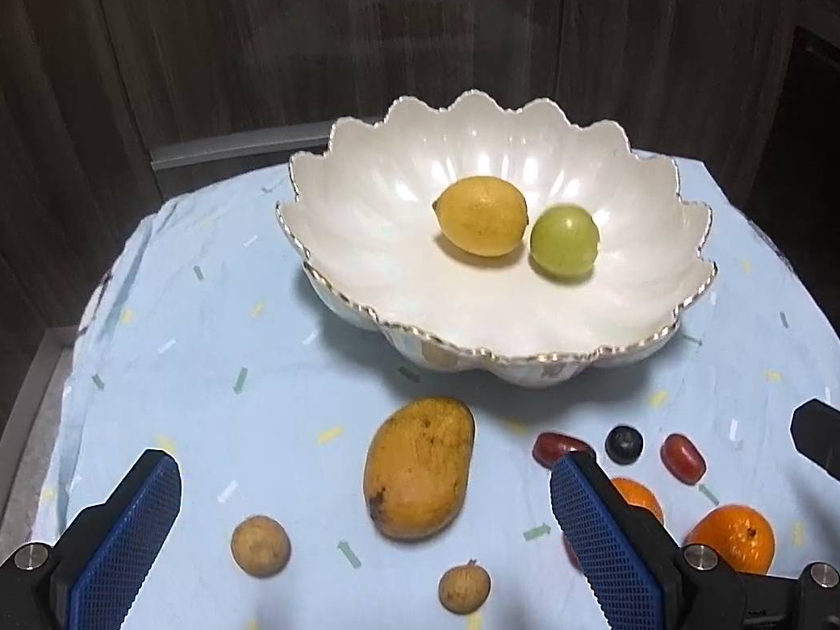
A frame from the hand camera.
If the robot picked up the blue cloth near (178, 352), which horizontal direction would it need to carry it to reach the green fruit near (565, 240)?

right

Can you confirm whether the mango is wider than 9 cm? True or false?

false

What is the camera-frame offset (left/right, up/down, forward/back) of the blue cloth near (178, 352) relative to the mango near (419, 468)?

left 14.4 cm, up 4.4 cm, forward 9.7 cm

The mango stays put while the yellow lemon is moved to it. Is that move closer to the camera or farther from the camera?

closer

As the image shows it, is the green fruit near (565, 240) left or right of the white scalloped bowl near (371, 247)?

right

